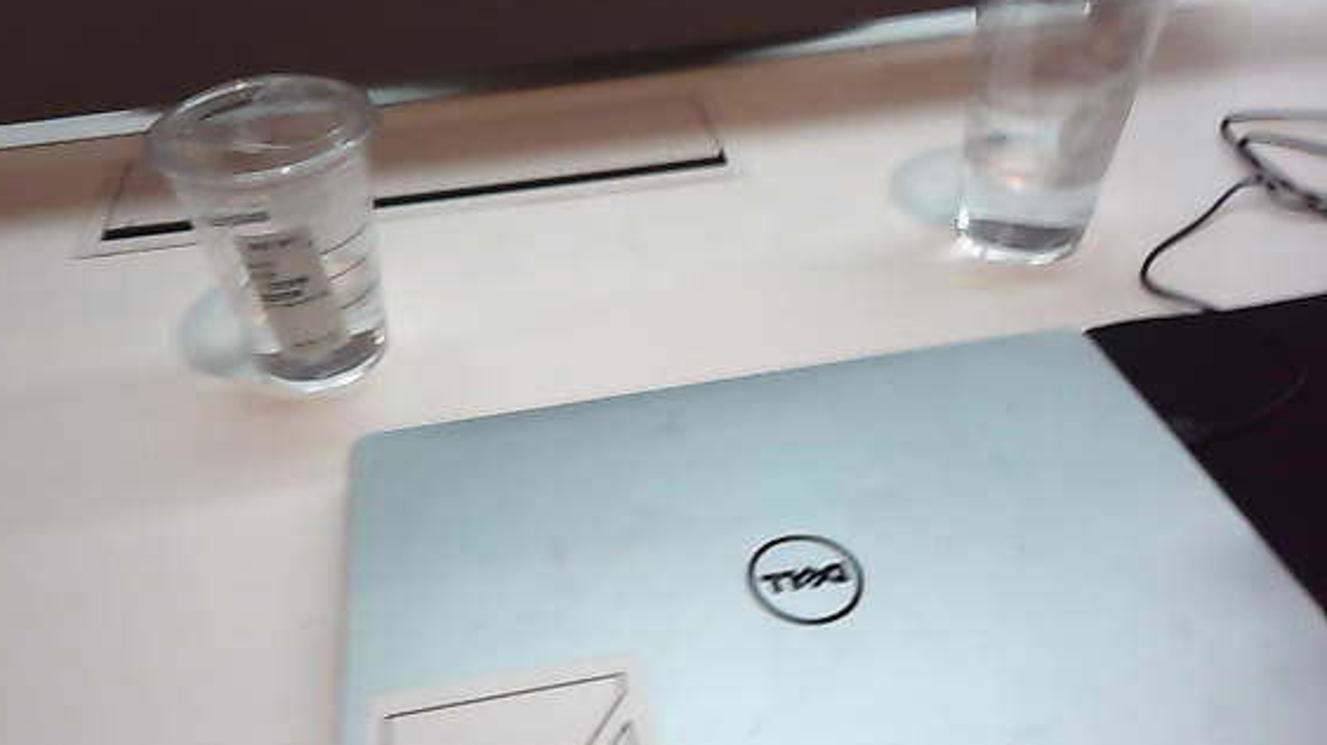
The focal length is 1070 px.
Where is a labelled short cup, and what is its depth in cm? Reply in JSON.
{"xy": [274, 232], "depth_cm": 44.6}
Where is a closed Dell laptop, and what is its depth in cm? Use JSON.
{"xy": [835, 618], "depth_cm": 36.4}
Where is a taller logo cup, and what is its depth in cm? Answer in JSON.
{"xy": [1054, 81], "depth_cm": 48.7}
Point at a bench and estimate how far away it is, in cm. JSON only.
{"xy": [31, 597], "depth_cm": 42.0}
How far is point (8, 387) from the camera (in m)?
0.527
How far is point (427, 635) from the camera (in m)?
0.368
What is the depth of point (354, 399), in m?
0.504
